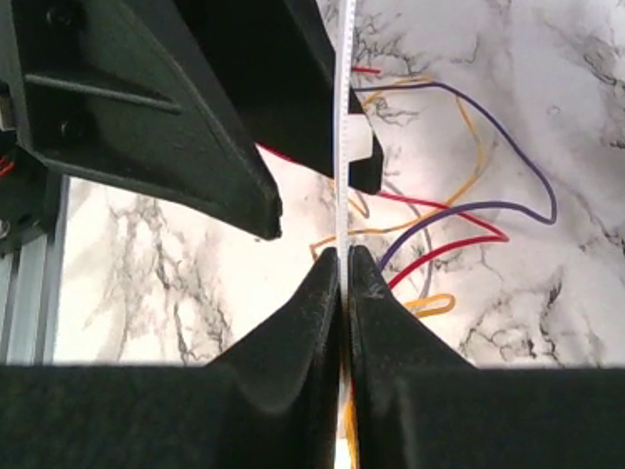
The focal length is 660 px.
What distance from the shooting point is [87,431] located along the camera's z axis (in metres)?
0.033

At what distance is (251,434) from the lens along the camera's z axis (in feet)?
0.137

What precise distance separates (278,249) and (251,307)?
0.029 metres

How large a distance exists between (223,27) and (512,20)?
0.159 metres

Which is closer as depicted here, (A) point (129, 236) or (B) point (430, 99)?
(B) point (430, 99)

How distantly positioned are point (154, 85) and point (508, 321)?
0.493 ft

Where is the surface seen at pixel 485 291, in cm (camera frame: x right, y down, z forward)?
(6.5, 2.1, 24.3)

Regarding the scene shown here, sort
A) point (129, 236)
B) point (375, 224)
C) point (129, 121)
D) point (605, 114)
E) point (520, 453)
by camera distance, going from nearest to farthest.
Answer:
point (520, 453)
point (129, 121)
point (605, 114)
point (375, 224)
point (129, 236)

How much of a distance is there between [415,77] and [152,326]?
174 mm

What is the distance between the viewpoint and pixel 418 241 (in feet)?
0.878

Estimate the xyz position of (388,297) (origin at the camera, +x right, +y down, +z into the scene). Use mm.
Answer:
(13, 11, 113)

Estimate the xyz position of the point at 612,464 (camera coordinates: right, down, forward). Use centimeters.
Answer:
(1.4, 1.1, 3.0)

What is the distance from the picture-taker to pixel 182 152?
152mm

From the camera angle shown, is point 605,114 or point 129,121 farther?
point 605,114

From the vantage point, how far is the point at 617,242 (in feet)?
0.737

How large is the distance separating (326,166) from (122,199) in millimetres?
234

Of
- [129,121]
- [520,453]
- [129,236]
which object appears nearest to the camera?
[520,453]

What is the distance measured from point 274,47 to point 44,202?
279 mm

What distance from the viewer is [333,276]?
0.414 feet

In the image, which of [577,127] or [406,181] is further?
[406,181]

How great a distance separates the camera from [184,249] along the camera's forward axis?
13.29 inches

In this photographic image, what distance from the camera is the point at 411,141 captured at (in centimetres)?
29.1

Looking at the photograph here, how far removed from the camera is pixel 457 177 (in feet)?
0.890
